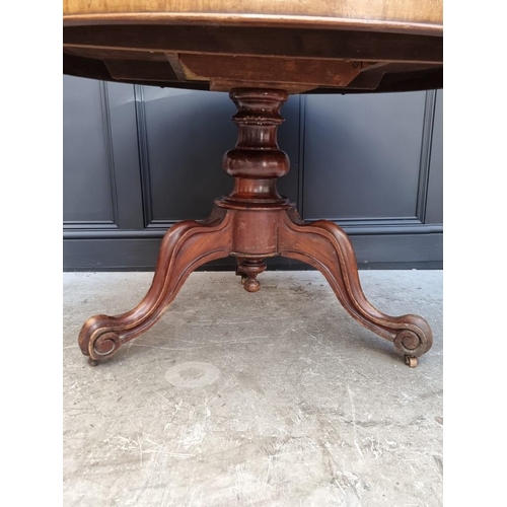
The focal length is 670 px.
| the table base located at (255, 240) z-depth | 68.6 inches |
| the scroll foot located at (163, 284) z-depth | 66.7 inches |
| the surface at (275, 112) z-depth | 69.4 inches |
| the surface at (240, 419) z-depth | 58.7 inches |
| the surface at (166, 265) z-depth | 66.7 inches |
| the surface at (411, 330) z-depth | 66.2 inches |
